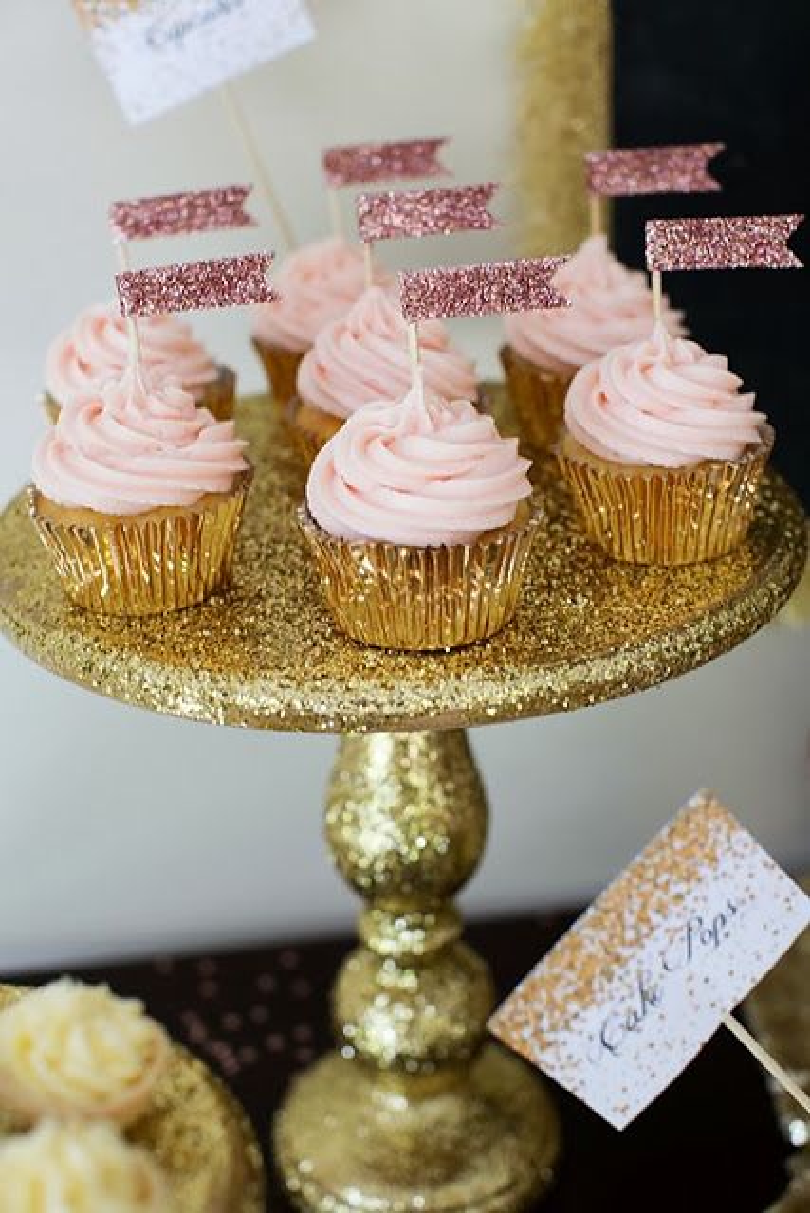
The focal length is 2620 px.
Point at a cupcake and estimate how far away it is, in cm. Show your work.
Pixel: (420, 524)
Endpoints: (412, 389), (427, 647)
Size in the image = √((427 - 412)² + (647 - 389)²) = 258 px
Real size ≈ 7.4 cm
Distance = focal length · real size / size in the image = 2620 · 7.4 / 258 = 75.1 cm
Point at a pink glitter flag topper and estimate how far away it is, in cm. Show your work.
Pixel: (480, 289)
Endpoints: (401, 296), (551, 283)
Size in the image = √((551 - 401)² + (296 - 283)²) = 151 px
Real size ≈ 4.2 cm
Distance = focal length · real size / size in the image = 2620 · 4.2 / 151 = 72.9 cm
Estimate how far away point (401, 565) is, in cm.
74.3
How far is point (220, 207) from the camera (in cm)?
83.2
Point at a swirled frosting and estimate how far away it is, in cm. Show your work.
Pixel: (416, 474)
Endpoints: (308, 482), (528, 467)
Size in the image = √((528 - 308)² + (482 - 467)²) = 221 px
Real size ≈ 6.3 cm
Distance = focal length · real size / size in the image = 2620 · 6.3 / 221 = 74.7 cm
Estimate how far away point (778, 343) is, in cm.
96.9
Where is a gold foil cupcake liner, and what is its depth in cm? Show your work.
Pixel: (423, 586)
Endpoints: (323, 588), (520, 582)
Size in the image = √((520 - 323)² + (588 - 582)²) = 197 px
Real size ≈ 5.6 cm
Distance = focal length · real size / size in the image = 2620 · 5.6 / 197 = 74.5 cm
